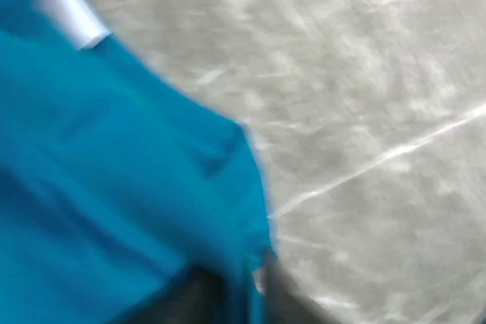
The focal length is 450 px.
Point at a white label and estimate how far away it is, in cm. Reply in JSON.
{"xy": [70, 8], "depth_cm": 16.4}
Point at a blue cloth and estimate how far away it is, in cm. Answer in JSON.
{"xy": [13, 162], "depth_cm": 16.4}
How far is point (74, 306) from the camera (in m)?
0.197
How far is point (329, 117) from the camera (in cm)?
22.7
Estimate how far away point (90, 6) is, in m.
0.172
